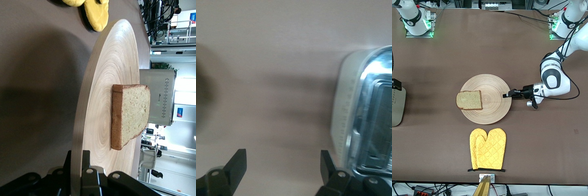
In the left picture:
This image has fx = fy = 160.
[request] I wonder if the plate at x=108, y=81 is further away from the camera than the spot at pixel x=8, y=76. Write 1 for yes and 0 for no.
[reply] 1
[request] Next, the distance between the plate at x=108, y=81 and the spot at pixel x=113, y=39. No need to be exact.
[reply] They're about 6 cm apart.
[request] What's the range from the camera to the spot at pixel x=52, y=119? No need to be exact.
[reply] I'd say 21 cm.
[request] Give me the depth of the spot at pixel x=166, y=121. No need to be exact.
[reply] It's 69 cm away.
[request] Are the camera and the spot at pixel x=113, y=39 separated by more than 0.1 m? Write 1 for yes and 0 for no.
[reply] 1
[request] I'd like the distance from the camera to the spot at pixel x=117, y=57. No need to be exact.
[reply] That's 24 cm.
